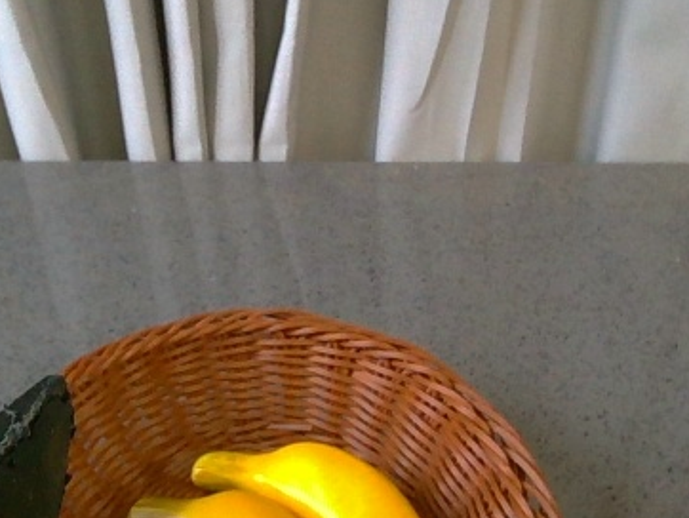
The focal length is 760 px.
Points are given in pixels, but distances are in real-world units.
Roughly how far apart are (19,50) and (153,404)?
36.4 cm

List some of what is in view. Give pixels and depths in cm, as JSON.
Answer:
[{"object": "basket", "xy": [495, 473], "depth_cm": 31.2}]

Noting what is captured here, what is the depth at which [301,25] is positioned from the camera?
1.828ft

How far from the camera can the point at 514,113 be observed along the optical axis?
24.17 inches

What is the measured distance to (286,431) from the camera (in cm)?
38.1

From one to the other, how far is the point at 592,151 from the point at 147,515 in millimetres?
484

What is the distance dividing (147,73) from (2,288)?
208 mm

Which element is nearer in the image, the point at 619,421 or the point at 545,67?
the point at 619,421

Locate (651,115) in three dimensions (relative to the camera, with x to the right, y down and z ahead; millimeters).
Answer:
(246, -116, 609)

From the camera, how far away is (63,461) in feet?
0.315

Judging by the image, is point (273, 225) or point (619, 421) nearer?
point (619, 421)

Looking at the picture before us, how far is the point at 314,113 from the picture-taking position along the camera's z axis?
24.66 inches

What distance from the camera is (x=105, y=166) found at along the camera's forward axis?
0.644m

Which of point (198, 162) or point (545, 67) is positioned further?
point (198, 162)

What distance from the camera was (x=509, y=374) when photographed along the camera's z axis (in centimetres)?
43.9

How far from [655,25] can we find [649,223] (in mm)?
148

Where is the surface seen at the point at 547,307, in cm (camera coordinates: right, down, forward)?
(12.9, 3.1, 48.9)

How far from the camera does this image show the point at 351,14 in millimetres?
577
